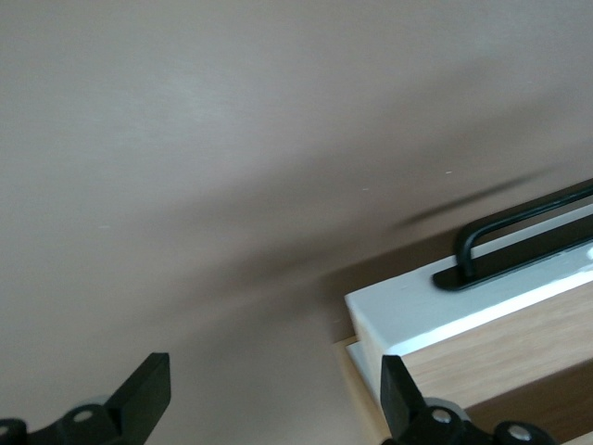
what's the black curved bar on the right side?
It's a handle.

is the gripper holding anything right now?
It doesn't look like it's gripping anything, the fingers are wide apart.

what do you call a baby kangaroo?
A baby kangaroo is called a joey.

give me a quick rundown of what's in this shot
A white and pale wood box or drawer with a black handle sits at the right against a plain greyish surface, with two dark gripper fingers along the bottom edge.

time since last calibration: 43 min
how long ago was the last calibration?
It was 43 minutes ago.

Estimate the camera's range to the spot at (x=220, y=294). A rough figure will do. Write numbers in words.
Three hundred seventy-five millimetres

